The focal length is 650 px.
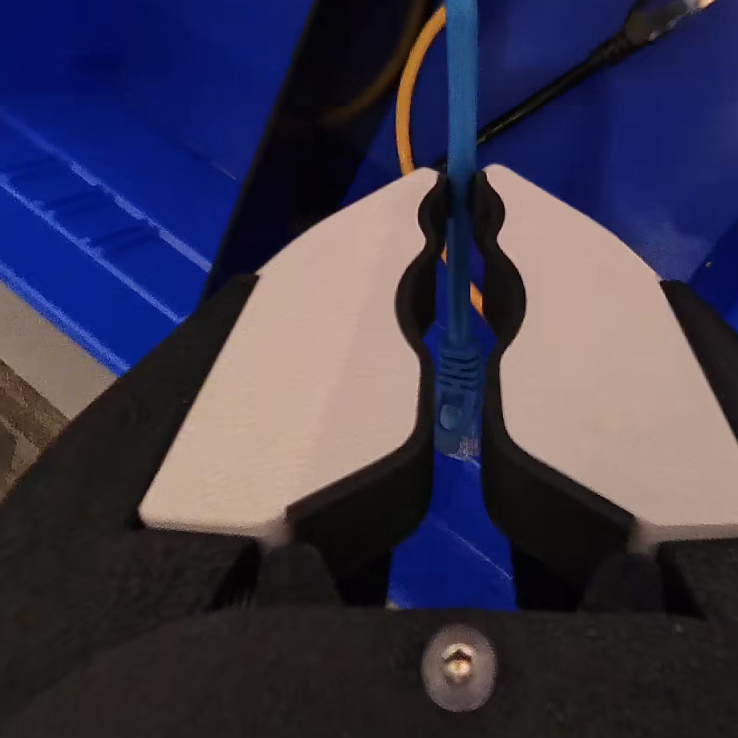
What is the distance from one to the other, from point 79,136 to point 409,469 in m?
0.251

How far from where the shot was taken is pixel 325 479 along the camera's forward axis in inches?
2.87

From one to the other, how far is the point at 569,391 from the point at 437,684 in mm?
35

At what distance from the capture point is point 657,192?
0.655 feet

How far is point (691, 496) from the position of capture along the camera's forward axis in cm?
6.7

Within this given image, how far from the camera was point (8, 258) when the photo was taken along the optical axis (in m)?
0.222

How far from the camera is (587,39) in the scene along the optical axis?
0.610 ft

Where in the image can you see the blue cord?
(460, 79)

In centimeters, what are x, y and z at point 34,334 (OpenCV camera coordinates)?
(-18.9, -2.8, 41.1)

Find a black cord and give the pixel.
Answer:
[581,70]

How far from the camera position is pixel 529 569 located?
225mm

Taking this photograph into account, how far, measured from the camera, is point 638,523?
6.6cm

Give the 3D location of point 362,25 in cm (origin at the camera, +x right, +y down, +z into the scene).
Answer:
(-0.3, -10.2, 17.5)

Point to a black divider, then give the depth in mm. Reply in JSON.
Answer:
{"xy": [314, 79], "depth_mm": 175}

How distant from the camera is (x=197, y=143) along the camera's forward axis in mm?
287
